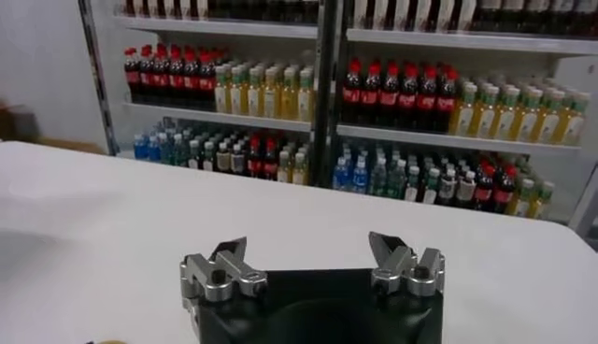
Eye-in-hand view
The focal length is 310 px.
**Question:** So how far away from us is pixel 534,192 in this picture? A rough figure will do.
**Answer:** 1.19 m or so.

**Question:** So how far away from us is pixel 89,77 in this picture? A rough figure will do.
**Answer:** 2.07 m or so.

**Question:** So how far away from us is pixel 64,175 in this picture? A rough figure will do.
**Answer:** 0.57 m or so.

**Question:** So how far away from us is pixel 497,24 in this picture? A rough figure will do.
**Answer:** 1.07 m or so.

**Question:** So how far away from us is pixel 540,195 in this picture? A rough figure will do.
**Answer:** 1.19 m or so.

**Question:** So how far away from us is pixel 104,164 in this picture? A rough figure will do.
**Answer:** 0.62 m or so.

